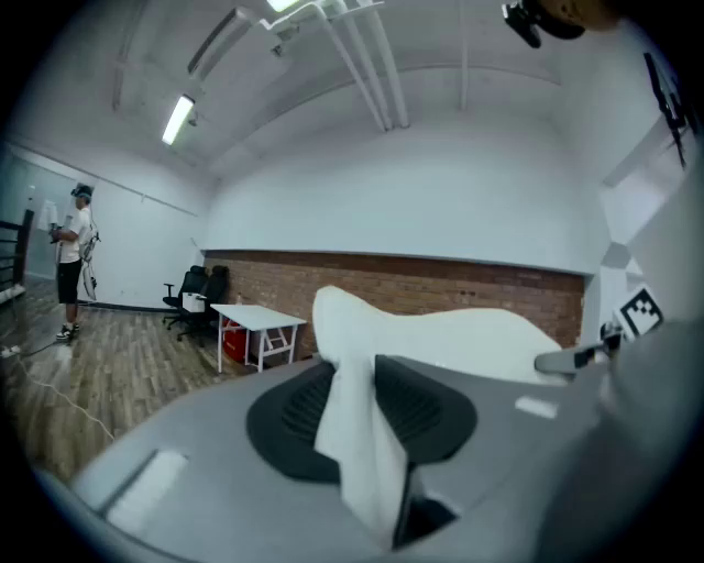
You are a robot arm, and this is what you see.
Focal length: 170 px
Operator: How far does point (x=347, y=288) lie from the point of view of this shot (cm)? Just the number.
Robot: 145.9
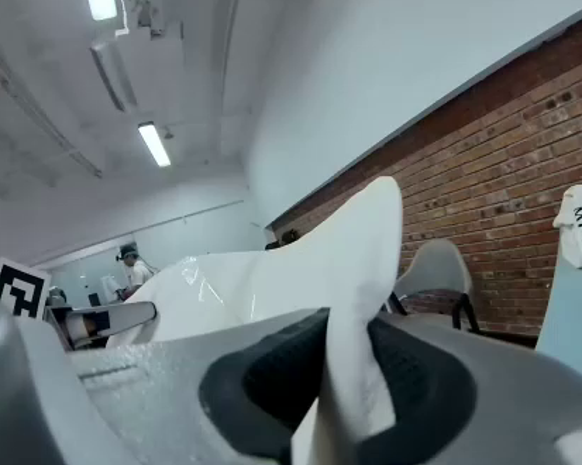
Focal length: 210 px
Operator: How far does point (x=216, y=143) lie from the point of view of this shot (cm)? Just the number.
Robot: 379.2
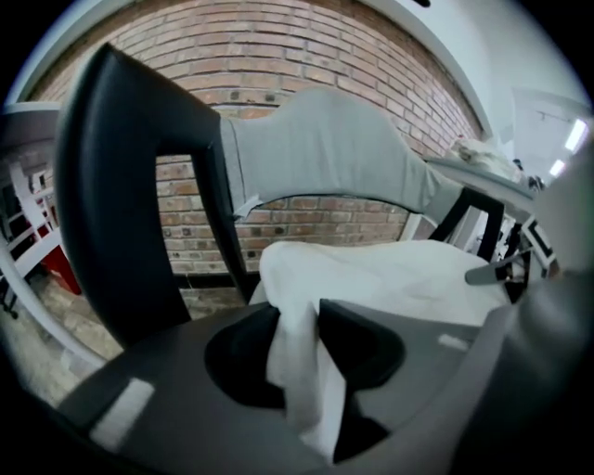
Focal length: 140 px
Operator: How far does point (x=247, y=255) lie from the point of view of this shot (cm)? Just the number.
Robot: 60.3
